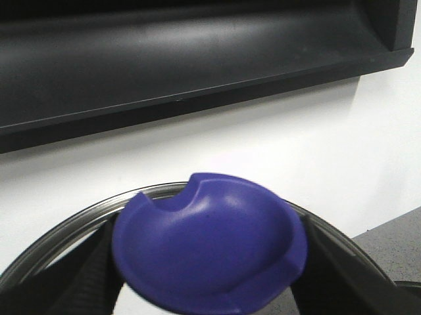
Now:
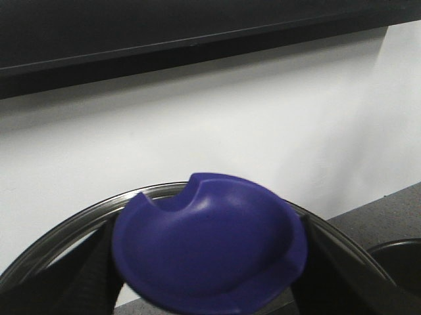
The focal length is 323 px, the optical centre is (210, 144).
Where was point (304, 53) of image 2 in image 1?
[284, 99]
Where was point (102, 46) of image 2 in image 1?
[92, 104]
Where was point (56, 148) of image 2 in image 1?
[45, 196]
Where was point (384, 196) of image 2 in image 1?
[367, 230]
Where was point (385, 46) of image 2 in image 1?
[359, 90]
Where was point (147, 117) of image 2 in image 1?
[134, 163]
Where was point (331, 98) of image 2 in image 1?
[311, 139]
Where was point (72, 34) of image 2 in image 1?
[64, 93]
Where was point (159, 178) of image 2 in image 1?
hidden
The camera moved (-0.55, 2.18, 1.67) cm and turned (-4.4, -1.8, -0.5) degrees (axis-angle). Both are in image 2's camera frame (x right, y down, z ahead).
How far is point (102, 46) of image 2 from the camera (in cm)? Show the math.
Match in image 1: (92, 104)
Lens distortion: small
With the camera's turn undone = (92, 104) rotated by (4.4, 1.8, 0.5) degrees = (102, 78)
Shift in y = 78 - 46 = 32 px
Pixels from centre = 78 - 144 = -66 px
Depth = (focal length * move down - pixels from centre * move ahead) / shift = (323 * 2.18 - (-66) * 1.67) / 32 = (704.14 - (-110.22)) / 32 = 814.36 / 32 = 25.4 cm
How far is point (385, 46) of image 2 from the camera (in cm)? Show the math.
Match in image 1: (359, 90)
Lens distortion: small
With the camera's turn undone = (359, 90) rotated by (4.4, 1.8, 0.5) degrees = (375, 64)
Shift in y = 64 - 46 = 18 px
Pixels from centre = 64 - 144 = -80 px
Depth = (focal length * move down - pixels from centre * move ahead) / shift = (323 * 2.18 - (-80) * 1.67) / 18 = (704.14 - (-133.6)) / 18 = 837.74 / 18 = 46.5 cm
